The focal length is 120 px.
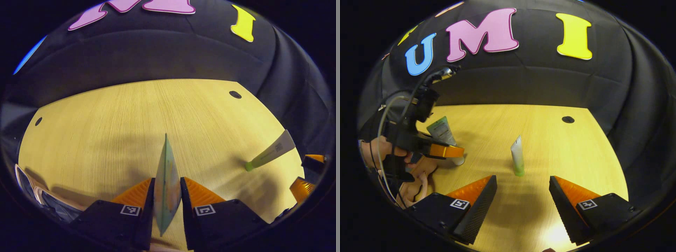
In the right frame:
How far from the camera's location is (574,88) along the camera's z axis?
0.407m

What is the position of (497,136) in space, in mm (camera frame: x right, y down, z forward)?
(-34, 37, 369)

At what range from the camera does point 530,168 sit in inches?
9.56

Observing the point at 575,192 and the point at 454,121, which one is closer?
the point at 575,192

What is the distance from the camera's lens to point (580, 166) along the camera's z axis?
216mm

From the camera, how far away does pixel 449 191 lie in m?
0.207

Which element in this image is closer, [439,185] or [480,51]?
[439,185]

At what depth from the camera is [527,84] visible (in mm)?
451

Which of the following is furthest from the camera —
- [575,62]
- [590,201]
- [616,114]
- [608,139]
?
[608,139]

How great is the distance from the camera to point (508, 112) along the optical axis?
0.499 meters

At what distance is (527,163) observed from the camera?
0.258 metres

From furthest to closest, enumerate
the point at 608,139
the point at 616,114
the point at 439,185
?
the point at 608,139 > the point at 616,114 > the point at 439,185

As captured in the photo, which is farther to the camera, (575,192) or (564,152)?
(564,152)

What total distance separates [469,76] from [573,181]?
1.953 feet

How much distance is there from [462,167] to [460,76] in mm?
468

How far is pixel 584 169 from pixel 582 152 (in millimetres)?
61

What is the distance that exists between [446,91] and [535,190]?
2.221 feet

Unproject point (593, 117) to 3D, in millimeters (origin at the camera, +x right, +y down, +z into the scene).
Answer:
(366, -46, 384)

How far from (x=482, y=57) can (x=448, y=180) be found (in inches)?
20.38

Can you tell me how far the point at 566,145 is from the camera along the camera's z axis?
0.935 ft

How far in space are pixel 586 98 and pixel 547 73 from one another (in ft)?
0.755

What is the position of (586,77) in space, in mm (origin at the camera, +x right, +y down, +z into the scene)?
(326, -240, 351)

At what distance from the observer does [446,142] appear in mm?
247
